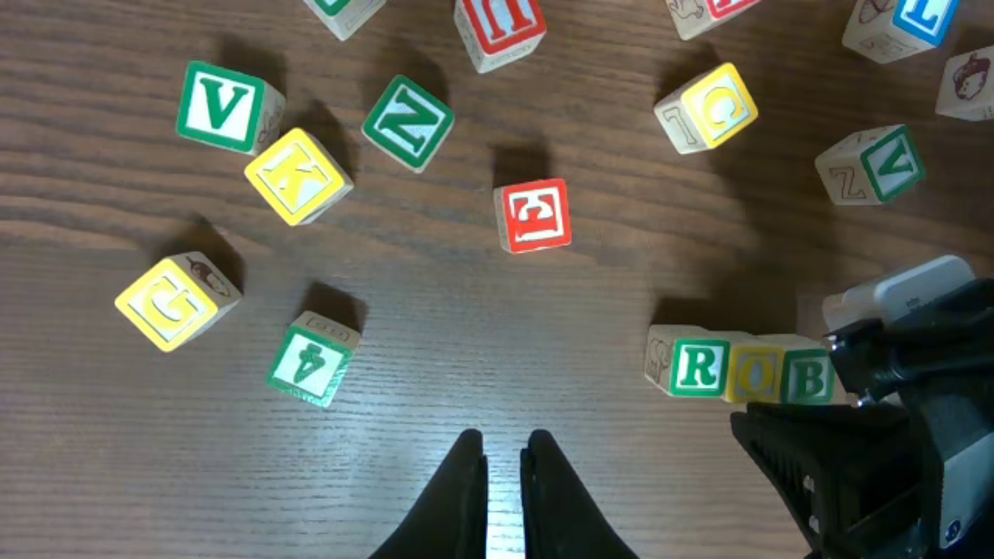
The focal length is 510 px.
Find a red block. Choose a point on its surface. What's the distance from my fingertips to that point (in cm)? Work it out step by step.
Where the fingertips would meet: at (496, 458), depth ~ 9.5 cm
Red block: at (533, 216), depth ~ 22.7 cm
Ahead = object depth - fingertip depth = 22.7 - 9.5 = 13.2 cm
Right of the fingertips ~ 1.5 cm
Down from the fingertips ~ -6.2 cm
Total distance = sqrt(ahead**2 + right**2 + down**2) = sqrt(13.2**2 + 1.5**2 + (-6.2)**2) = 14.7 cm
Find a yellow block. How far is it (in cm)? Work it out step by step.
Pixel: (176, 298)
Edges: (150, 267), (206, 332)
Size in pixels = sqrt((206 - 150)**2 + (332 - 267)**2) = 86 px
Real size ~ 3.4 cm
Depth = focal length * real size / size in pixels = 510 * 3.4 / 86 = 20.2 cm
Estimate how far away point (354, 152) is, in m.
0.241
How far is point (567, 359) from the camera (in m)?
0.271
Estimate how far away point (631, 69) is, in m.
0.254
